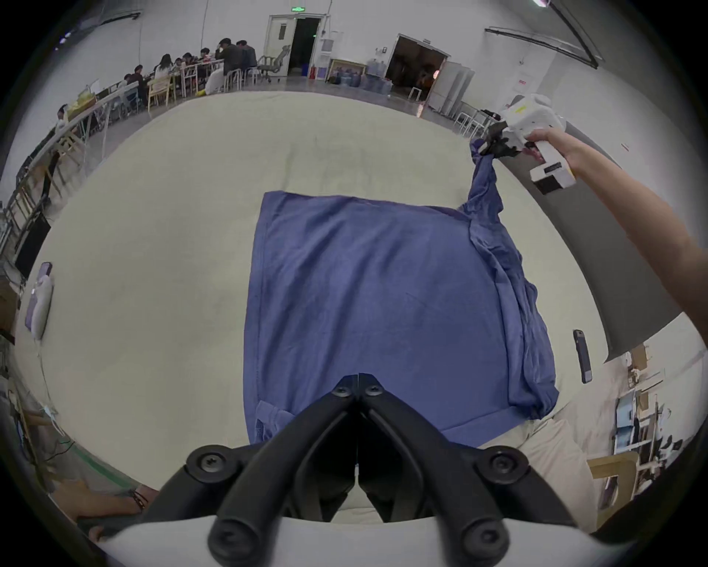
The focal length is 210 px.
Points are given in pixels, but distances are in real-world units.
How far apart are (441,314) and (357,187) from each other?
0.871 feet

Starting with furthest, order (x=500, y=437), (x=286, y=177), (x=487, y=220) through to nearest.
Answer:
(x=487, y=220) → (x=286, y=177) → (x=500, y=437)

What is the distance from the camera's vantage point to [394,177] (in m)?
0.42

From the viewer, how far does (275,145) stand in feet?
1.28

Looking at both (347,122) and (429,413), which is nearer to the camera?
(429,413)

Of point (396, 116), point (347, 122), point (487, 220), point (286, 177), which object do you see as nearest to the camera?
point (286, 177)

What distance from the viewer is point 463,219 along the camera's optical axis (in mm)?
398

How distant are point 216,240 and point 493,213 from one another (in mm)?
545

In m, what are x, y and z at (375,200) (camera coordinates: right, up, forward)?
(0.037, 0.149, 0.353)

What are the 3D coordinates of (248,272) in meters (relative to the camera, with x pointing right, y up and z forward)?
(-0.126, 0.014, 0.229)

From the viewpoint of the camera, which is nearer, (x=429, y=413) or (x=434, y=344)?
(x=429, y=413)

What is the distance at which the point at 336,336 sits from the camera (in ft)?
0.71

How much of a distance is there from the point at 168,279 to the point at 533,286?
0.61 meters

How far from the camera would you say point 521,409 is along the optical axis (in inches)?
8.26

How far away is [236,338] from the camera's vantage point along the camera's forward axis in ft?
0.62

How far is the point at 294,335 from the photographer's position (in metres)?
0.20

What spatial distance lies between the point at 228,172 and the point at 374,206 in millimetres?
284

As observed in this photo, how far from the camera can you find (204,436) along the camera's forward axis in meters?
0.13

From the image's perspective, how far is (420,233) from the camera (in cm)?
33.6

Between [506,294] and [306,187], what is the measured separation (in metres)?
0.39

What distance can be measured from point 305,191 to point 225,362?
0.28 meters

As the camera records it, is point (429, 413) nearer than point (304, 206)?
Yes

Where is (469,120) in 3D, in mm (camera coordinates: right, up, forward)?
(3028, 4297, 3846)
